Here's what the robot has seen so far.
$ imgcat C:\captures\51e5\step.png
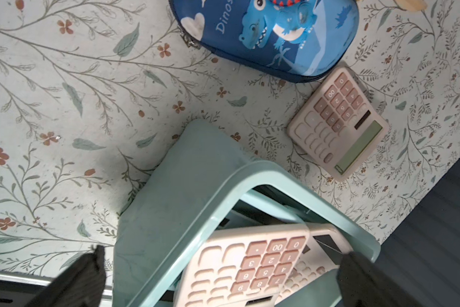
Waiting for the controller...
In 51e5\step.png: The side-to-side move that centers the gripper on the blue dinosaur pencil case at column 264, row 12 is 1.7 inches to the right.
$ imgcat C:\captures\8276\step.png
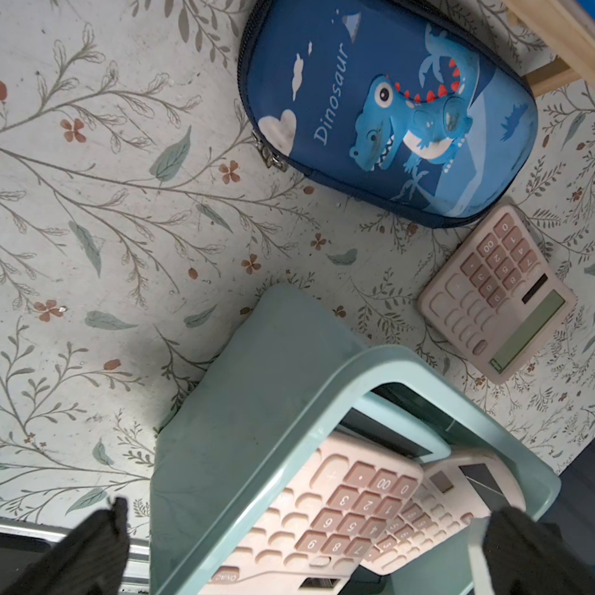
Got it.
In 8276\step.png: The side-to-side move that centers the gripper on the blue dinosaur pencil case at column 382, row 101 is 1.9 inches to the right.
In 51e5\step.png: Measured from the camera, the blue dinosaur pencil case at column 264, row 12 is 9.4 inches away.
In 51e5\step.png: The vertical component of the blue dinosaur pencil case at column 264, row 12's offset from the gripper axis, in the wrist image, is 2.7 inches up.
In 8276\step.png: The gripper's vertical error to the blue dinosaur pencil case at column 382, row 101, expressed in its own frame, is 3.5 inches up.
